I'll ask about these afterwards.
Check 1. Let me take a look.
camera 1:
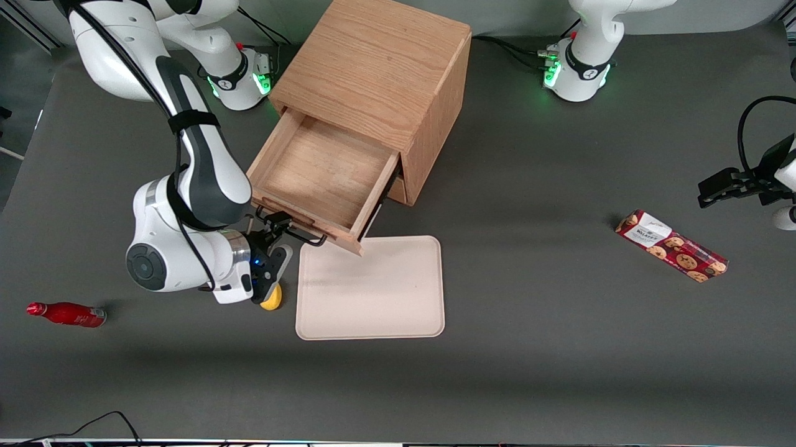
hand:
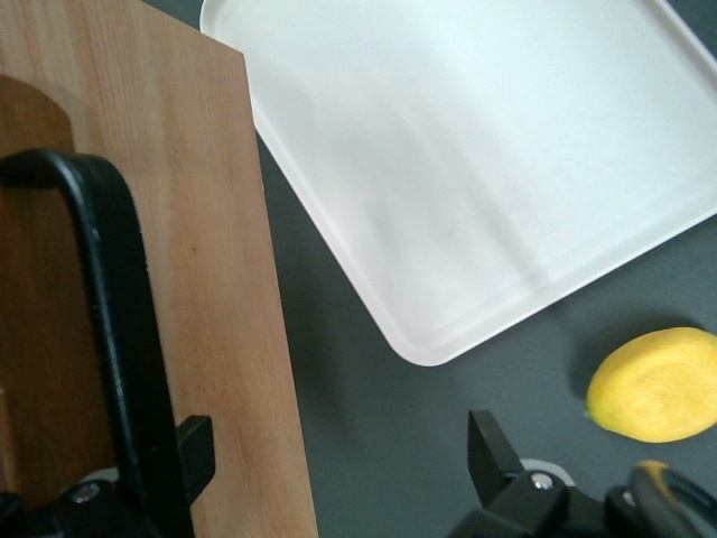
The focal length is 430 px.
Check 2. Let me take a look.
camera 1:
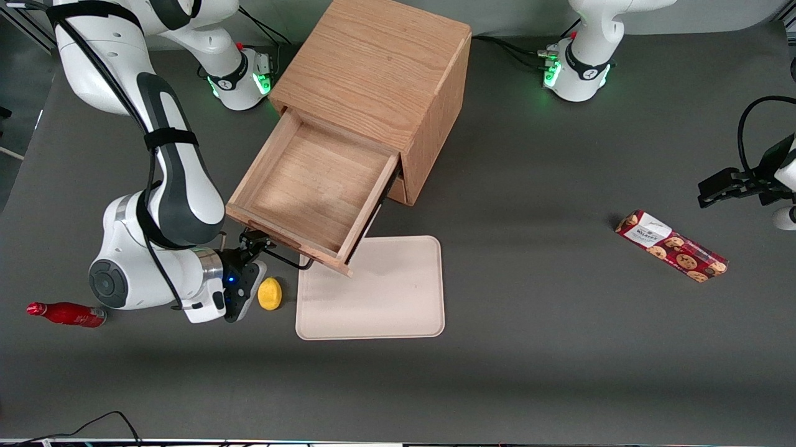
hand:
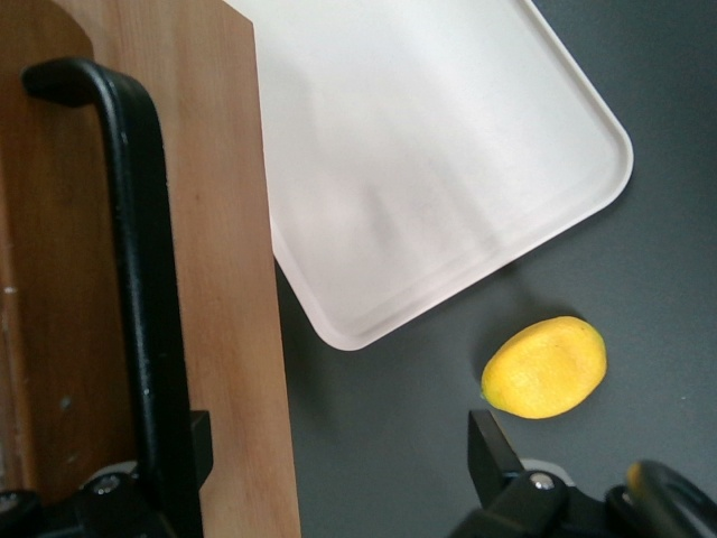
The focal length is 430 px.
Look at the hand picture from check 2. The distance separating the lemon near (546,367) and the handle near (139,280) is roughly 0.248 m.
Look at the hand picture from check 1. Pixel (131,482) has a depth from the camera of 0.097 m.
